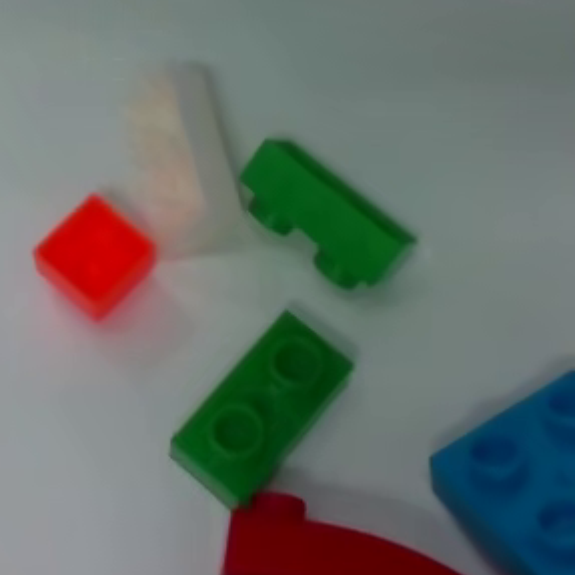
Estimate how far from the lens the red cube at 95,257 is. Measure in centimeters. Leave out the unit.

21.6

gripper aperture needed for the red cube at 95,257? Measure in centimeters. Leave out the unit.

1.8

